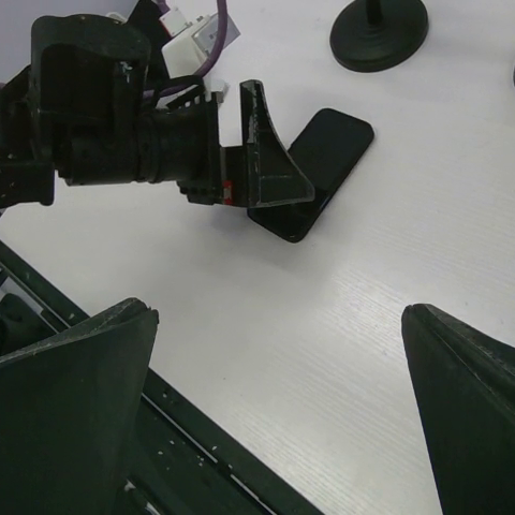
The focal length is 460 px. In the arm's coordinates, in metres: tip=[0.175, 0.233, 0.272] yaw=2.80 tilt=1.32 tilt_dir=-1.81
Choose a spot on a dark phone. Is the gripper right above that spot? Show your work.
Dark phone: at (334, 140)
Where the gripper would land: (401, 404)
Error right in the picture ≈ -0.042 m
Error up in the picture ≈ 0.266 m
Picture right, in the arm's axes = (cos(yaw), sin(yaw)) = (cos(2.80), sin(2.80)) = (-0.942, 0.335)
Picture up, in the arm's axes = (-sin(yaw), cos(yaw)) = (-0.335, -0.942)
Move = error right × picture right + error up × picture up = -0.042 × (-0.942, 0.335) + 0.266 × (-0.335, -0.942) = (-0.050, -0.265) m
Goal = tip + move = (0.175, 0.233) + (-0.050, -0.265) = (0.125, -0.032) m
Distance to move = √((-0.050)² + (-0.265)²) = 0.270 m
Lined up (within 0.02 m)? 0.270 ≥ 0.02, so no
